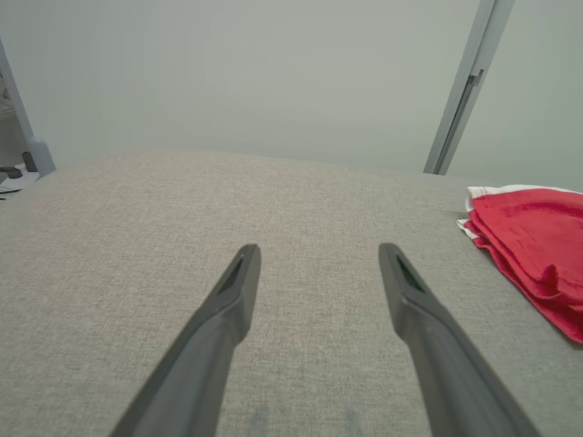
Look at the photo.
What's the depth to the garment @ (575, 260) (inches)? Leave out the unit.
8.6
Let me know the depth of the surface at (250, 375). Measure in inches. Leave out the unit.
6.6
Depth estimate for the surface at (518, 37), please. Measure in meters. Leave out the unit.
0.574
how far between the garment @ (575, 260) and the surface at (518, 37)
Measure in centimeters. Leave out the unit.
59.9
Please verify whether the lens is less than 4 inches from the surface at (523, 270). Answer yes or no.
no
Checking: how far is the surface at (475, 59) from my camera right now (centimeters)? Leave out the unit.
60.8
